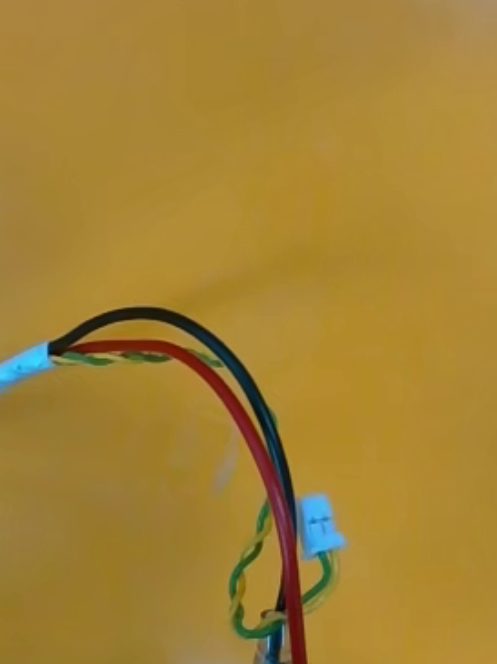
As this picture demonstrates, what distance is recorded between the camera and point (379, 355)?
0.158m

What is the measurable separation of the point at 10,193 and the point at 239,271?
0.050 m

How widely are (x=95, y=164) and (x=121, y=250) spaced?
0.018 m

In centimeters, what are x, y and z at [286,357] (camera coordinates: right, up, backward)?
(0.9, -0.6, -15.9)

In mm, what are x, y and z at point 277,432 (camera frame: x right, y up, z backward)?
(7, -23, -163)

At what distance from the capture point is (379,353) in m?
0.158

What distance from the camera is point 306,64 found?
147mm

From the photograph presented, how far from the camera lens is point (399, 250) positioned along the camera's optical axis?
15.3 centimetres

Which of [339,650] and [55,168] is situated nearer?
[55,168]

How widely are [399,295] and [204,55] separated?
0.063 metres

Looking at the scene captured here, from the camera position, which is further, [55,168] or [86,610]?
[86,610]

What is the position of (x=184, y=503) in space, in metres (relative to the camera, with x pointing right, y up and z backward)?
(-0.015, -0.040, -0.168)

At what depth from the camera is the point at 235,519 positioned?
0.168 metres

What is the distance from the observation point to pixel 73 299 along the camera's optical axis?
0.159 meters

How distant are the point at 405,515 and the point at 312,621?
1.42 inches

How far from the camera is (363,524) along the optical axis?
6.56 inches

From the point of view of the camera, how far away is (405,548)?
0.168 m

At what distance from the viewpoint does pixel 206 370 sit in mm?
161

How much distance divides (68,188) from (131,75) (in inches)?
1.03

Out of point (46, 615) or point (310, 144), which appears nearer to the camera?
point (310, 144)
